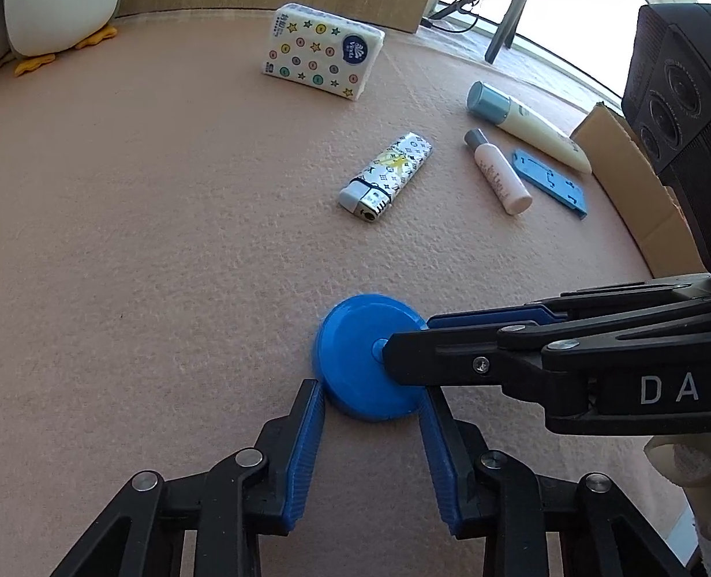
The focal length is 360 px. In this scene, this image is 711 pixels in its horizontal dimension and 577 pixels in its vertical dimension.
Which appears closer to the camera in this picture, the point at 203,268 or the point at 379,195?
the point at 203,268

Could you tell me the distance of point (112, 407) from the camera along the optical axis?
10.0cm

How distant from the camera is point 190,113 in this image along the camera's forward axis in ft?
0.587

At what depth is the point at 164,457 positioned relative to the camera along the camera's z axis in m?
0.099

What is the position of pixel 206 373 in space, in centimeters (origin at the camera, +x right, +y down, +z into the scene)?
(-5.4, 3.0, 11.8)

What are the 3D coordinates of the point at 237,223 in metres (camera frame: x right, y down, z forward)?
(-0.053, -0.029, 0.152)

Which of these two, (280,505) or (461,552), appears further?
(461,552)

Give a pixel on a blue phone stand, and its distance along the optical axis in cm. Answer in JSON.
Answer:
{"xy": [549, 181], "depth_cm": 25.1}

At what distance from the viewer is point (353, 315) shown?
12.8 cm

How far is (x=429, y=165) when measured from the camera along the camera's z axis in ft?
0.701

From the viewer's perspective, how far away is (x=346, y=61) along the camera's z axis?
0.200 metres

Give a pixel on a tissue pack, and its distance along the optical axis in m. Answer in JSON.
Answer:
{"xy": [324, 52], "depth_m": 0.196}

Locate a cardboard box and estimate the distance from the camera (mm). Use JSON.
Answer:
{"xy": [641, 193], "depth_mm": 256}

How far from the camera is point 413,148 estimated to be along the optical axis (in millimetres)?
201

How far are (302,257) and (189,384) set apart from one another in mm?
72

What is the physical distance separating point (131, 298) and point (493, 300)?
0.169 meters

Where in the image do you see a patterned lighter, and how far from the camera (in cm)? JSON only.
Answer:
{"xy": [387, 176], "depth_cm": 18.1}

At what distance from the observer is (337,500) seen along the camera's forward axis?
0.109 meters

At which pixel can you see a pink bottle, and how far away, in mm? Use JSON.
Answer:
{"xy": [497, 173], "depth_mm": 212}

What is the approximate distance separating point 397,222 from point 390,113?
10.6cm

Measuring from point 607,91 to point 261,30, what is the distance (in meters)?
0.879

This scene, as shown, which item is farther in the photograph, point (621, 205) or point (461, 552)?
point (621, 205)

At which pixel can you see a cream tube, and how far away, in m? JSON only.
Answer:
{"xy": [526, 127], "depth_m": 0.261}
